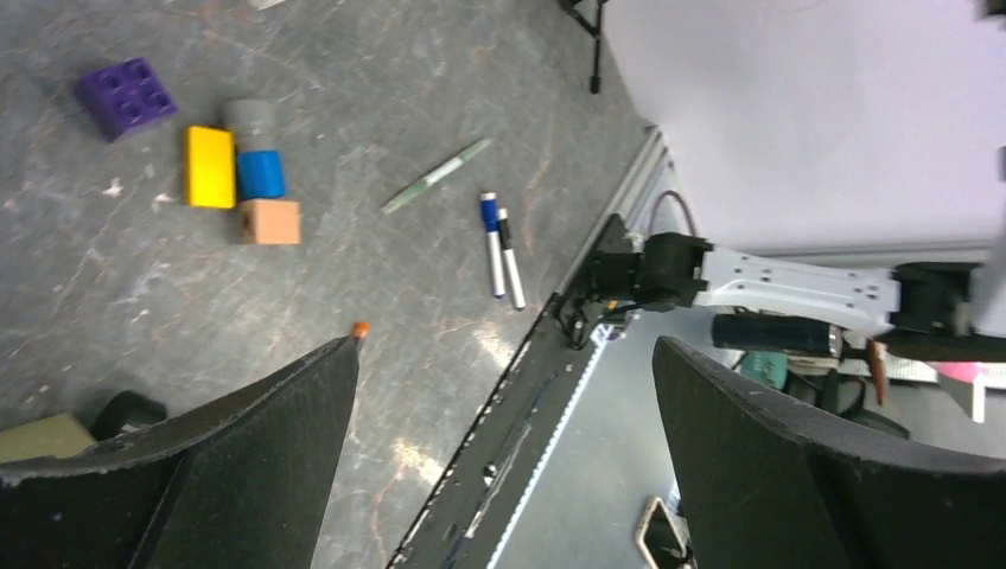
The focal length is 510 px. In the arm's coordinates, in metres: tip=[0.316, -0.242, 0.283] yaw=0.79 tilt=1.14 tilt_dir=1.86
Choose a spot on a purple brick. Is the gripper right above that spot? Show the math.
Purple brick: pixel (123, 97)
Spot straight below the gripper: (209, 328)
Offset right in the image: about -0.057 m
Offset up in the image: about 0.127 m
Image right, in the arm's axes = (cos(yaw), sin(yaw)) = (cos(0.79), sin(0.79)) = (0.704, 0.710)
Image up, in the arm's axes = (-sin(yaw), cos(yaw)) = (-0.710, 0.704)
Move = offset right * image right + offset up * image up = -0.057 * (0.704, 0.710) + 0.127 * (-0.710, 0.704) = (-0.130, 0.049) m
Goal = tip + move = (0.316, -0.242) + (-0.130, 0.049) = (0.186, -0.193) m
Length of the move = sqrt((-0.130)^2 + 0.049^2) = 0.139 m
Lined up (within 0.02 m)? 0.139 >= 0.02, so no
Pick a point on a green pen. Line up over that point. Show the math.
Green pen: pixel (456, 162)
Spot straight below the gripper: (209, 328)
Offset right in the image: about 0.211 m
Offset up in the image: about 0.153 m
Image right, in the arm's axes = (cos(yaw), sin(yaw)) = (cos(0.79), sin(0.79)) = (0.704, 0.710)
Image up, in the arm's axes = (-sin(yaw), cos(yaw)) = (-0.710, 0.704)
Move = offset right * image right + offset up * image up = 0.211 * (0.704, 0.710) + 0.153 * (-0.710, 0.704) = (0.040, 0.258) m
Goal = tip + move = (0.316, -0.242) + (0.040, 0.258) = (0.356, 0.016) m
Length of the move = sqrt(0.040^2 + 0.258^2) = 0.261 m
Lined up to begin with (within 0.02 m)? 0.261 >= 0.02, so no
